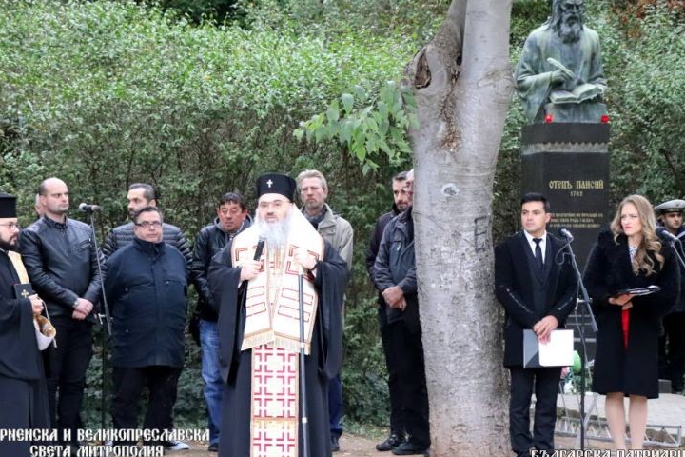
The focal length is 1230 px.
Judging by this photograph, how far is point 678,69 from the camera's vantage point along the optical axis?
16391mm

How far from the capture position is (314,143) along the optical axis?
1266cm

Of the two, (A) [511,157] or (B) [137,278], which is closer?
(B) [137,278]

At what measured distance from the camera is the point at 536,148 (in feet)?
43.1

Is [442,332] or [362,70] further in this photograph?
[362,70]

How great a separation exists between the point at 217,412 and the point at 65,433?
1.36 meters

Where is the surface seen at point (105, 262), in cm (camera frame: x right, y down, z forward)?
(-199, 28, 1033)

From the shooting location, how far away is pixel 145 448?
1019 centimetres

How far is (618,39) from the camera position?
63.9 ft

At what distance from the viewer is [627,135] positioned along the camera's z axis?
16384 millimetres

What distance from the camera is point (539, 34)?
1347 centimetres

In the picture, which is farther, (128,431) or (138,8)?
(138,8)

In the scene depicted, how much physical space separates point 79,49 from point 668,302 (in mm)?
9294

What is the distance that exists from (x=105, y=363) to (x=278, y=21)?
13155 mm

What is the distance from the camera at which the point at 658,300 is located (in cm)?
889

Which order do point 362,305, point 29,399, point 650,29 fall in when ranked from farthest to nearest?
point 650,29 > point 362,305 > point 29,399

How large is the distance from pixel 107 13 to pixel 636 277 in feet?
35.0

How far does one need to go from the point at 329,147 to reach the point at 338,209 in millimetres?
653

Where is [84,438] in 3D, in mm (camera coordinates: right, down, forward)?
(-2157, 1752, 10255)

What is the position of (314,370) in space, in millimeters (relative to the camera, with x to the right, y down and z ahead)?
(-186, 945, 8166)

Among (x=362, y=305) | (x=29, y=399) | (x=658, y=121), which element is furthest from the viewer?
(x=658, y=121)

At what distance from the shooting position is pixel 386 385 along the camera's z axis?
1273 cm

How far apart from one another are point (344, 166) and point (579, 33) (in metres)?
3.00
